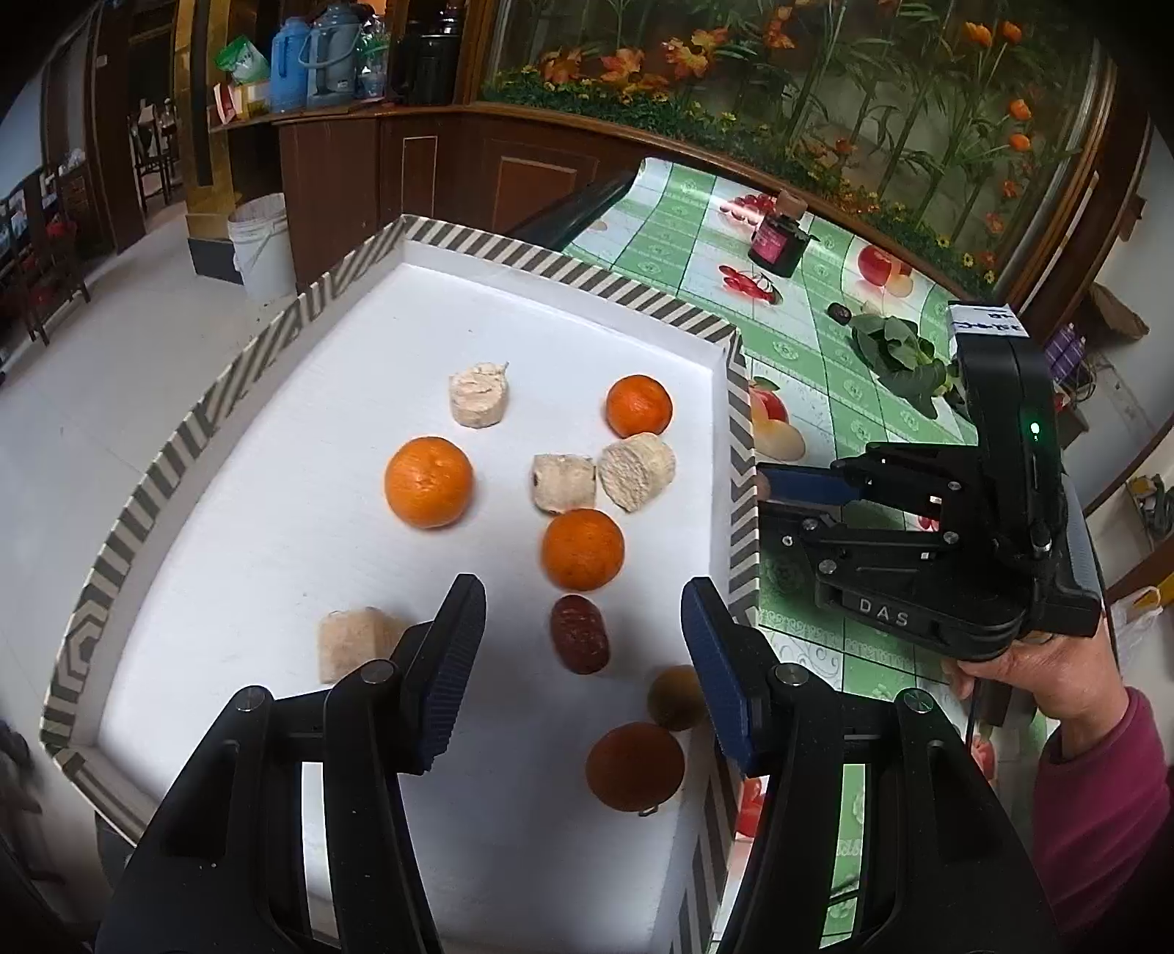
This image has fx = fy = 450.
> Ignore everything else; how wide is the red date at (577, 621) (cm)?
1.9 cm
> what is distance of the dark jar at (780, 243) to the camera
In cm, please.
40.4 cm
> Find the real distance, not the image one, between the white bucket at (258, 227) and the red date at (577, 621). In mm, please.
1774 mm
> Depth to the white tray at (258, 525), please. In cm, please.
14.7 cm
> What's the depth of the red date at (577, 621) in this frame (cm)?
15.2 cm
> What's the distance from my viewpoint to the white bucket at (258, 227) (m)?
1.114 m
